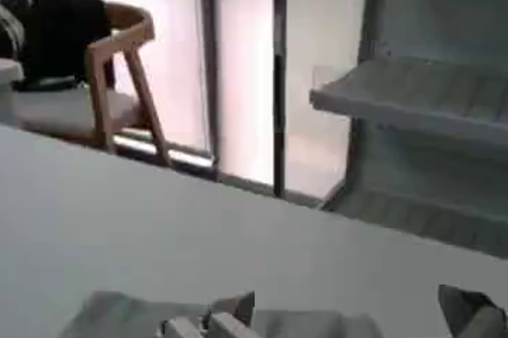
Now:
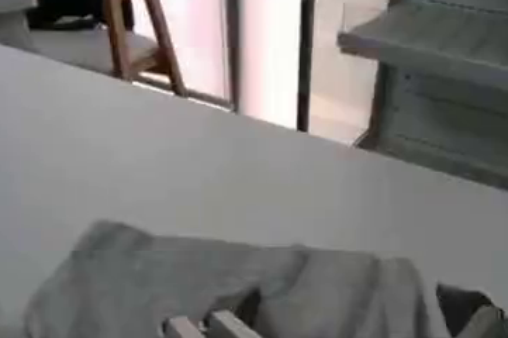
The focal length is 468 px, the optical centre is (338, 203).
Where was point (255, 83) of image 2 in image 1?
[235, 134]
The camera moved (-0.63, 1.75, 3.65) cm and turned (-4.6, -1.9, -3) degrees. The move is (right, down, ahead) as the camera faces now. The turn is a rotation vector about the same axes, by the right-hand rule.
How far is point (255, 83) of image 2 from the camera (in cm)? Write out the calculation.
Same point in image 1: (235, 134)
Lens distortion: small
With the camera's turn undone = (235, 134) rotated by (4.6, 1.9, 3) degrees = (254, 91)
Parallax in y = 91 - 83 = 8 px, too small to triangulate
Depth ≈ 182.6 cm
